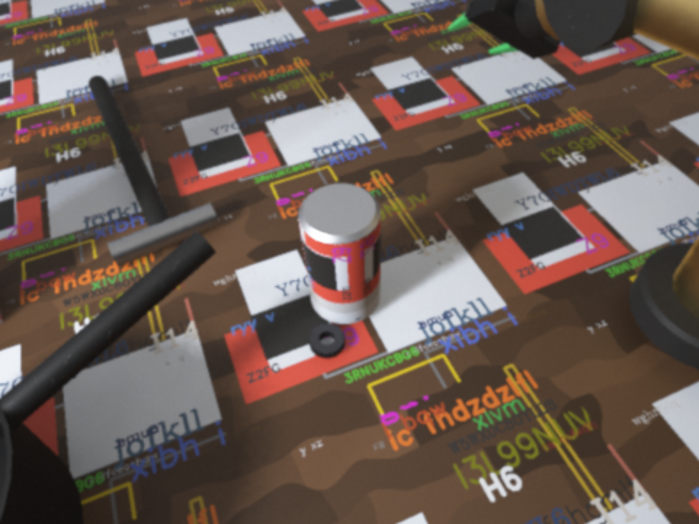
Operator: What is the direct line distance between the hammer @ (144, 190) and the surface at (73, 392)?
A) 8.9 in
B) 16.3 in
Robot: A
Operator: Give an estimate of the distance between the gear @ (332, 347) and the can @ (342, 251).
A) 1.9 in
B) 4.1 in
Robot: B
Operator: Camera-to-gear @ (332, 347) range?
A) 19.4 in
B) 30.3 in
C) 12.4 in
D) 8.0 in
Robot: A
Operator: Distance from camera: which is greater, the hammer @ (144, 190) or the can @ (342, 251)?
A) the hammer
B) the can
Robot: A
